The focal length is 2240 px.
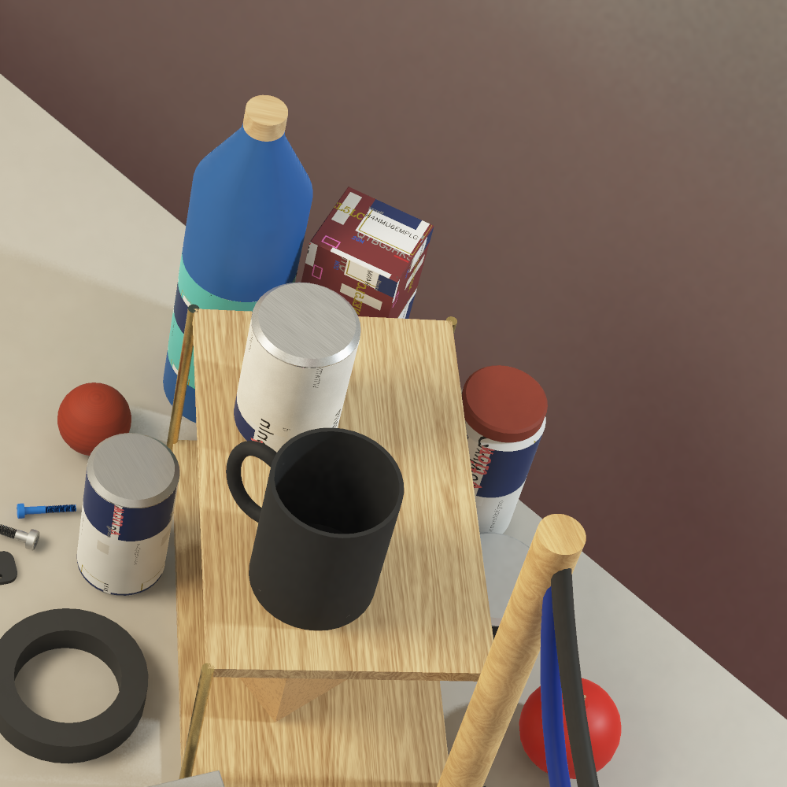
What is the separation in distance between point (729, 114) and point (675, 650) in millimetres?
446

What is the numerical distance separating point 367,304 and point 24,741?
1.324 ft

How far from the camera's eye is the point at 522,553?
1.715 meters

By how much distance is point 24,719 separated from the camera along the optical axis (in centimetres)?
156.5

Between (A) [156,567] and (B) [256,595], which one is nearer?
(B) [256,595]

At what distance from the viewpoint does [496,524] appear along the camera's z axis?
1735 millimetres

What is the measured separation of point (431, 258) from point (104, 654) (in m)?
0.714

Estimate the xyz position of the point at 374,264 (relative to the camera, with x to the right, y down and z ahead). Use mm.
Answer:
(-14, -94, 1644)

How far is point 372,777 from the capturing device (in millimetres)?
1600

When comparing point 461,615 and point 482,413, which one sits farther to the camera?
point 482,413

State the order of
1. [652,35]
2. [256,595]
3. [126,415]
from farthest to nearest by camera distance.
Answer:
[652,35], [126,415], [256,595]

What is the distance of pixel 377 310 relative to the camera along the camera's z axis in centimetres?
166.8

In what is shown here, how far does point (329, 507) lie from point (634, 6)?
574 millimetres

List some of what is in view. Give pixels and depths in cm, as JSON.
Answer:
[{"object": "ball", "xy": [92, 416], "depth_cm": 170.3}]

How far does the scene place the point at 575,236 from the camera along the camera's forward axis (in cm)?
205.0

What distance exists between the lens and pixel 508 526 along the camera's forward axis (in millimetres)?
1773

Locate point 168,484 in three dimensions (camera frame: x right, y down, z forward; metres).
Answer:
(-0.160, 0.064, 1.590)

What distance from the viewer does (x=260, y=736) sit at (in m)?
1.605
